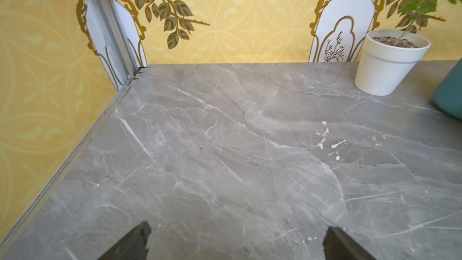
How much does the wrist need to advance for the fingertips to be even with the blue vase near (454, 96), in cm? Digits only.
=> 21.5
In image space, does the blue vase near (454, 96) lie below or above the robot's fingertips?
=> Above
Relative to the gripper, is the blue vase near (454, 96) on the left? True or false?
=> False
